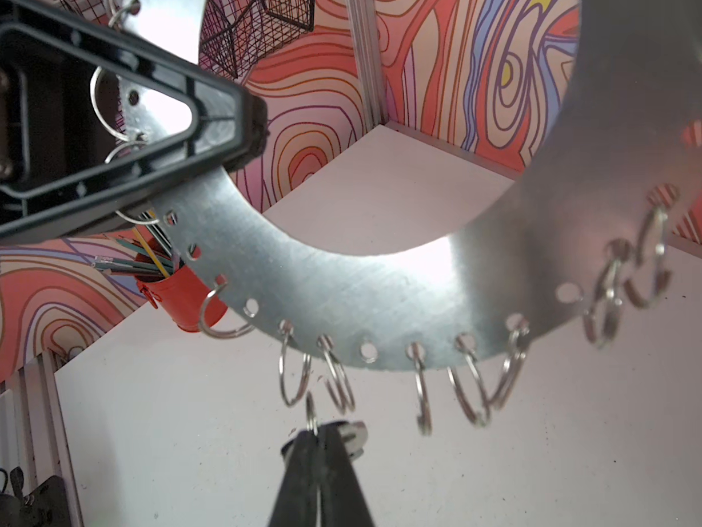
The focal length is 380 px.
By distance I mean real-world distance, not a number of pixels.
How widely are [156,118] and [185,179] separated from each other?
1.9 cm

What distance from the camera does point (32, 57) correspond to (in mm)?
94

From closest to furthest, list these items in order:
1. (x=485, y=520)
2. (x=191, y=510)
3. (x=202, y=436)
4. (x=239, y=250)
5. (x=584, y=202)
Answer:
(x=584, y=202) < (x=239, y=250) < (x=485, y=520) < (x=191, y=510) < (x=202, y=436)

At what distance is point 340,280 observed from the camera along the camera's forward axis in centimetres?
9.8

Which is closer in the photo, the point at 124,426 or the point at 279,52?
the point at 124,426

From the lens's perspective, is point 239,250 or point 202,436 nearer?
point 239,250

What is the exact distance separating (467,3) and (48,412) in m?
0.80

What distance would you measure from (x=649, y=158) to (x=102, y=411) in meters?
0.61

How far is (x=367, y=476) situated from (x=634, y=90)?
40.9 centimetres

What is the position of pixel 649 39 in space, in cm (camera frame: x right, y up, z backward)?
(5.5, 3.9, -7.4)

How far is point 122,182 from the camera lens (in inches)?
3.88

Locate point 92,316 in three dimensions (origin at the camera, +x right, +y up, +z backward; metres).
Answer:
(-0.431, -0.080, -0.606)

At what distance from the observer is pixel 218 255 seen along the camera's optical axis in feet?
0.35

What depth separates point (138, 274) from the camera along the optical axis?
1.554ft

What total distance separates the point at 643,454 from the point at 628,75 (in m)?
0.42

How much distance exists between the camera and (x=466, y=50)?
23.49 inches

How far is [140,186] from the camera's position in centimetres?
9.7

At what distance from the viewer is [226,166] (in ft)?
0.34

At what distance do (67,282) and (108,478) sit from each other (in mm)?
276

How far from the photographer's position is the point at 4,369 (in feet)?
1.80

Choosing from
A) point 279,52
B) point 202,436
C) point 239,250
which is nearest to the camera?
point 239,250

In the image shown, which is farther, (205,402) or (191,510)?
(205,402)

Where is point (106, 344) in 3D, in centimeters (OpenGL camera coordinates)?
(-37.6, -11.4, -56.4)
